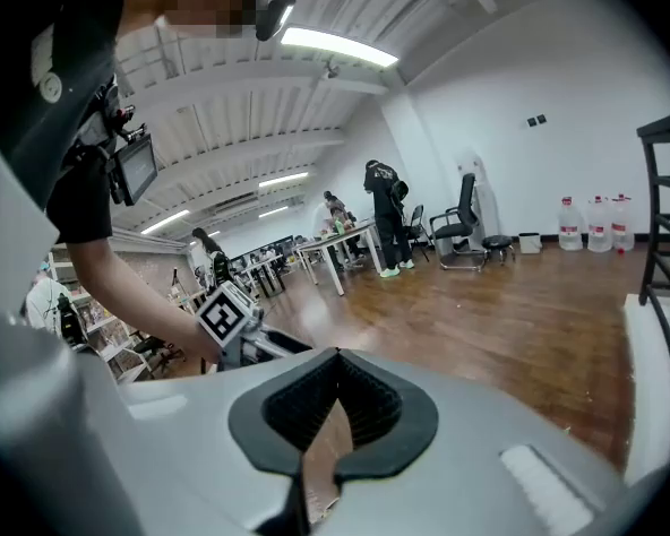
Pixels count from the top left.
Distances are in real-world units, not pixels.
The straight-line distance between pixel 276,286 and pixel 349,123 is 3.88 m.
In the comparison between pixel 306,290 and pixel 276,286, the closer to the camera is pixel 306,290.
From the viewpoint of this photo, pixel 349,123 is 2.70 m away.
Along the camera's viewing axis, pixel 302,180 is 4.26 m out.
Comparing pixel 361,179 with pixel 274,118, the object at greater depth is pixel 361,179.
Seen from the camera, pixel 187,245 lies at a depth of 4.03 m.
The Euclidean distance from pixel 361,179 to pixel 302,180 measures 1.85 m.
